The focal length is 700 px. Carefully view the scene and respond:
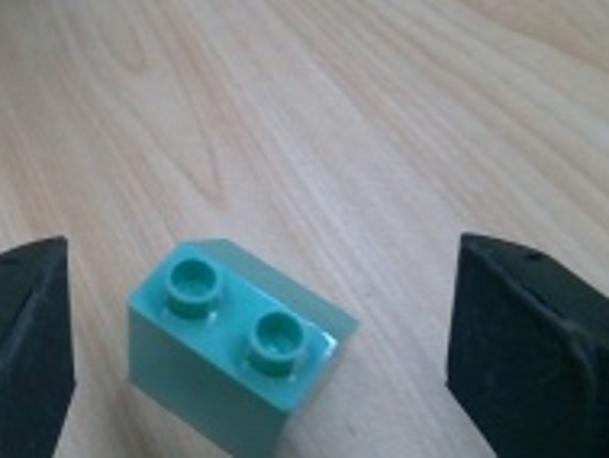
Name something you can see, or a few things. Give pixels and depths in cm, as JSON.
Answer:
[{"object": "teal brick", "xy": [243, 346], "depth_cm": 10.9}]

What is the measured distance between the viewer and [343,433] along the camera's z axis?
135mm

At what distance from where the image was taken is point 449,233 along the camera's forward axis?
171 millimetres

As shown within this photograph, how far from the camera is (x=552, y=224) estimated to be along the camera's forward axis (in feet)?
0.587

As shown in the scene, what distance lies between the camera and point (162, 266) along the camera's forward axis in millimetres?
113

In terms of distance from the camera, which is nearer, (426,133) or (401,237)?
(401,237)

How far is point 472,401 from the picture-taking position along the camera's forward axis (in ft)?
0.337

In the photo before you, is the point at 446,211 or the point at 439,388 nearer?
the point at 439,388

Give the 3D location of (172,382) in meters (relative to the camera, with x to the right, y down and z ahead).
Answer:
(-0.023, 0.027, 0.121)

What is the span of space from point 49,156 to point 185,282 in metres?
0.070

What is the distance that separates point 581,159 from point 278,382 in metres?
0.123

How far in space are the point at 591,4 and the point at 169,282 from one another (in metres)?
0.192

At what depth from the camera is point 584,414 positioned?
7.7 centimetres

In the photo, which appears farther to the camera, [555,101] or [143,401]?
[555,101]

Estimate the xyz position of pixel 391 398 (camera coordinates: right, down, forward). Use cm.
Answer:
(1.7, 3.3, 14.2)

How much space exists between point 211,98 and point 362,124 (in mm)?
40

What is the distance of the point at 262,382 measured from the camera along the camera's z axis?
4.21 inches

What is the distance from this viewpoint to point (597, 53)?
0.739ft
